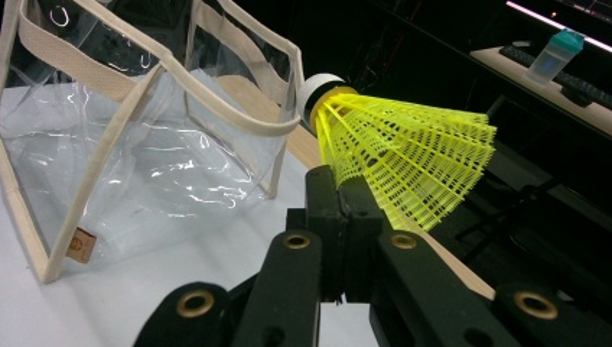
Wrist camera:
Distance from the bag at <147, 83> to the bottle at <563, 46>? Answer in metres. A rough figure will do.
Straight-line distance, the bottle at <563, 46> to the bag at <147, 83>: 1.14 metres.
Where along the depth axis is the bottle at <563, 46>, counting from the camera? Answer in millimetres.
In camera coordinates, the bottle at <563, 46> has a depth of 906 millimetres.
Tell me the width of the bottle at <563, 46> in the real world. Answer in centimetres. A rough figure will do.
The bottle at <563, 46> is approximately 8 centimetres in width.
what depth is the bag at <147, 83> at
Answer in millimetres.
The camera is separated from the bag at <147, 83> by 229 millimetres.
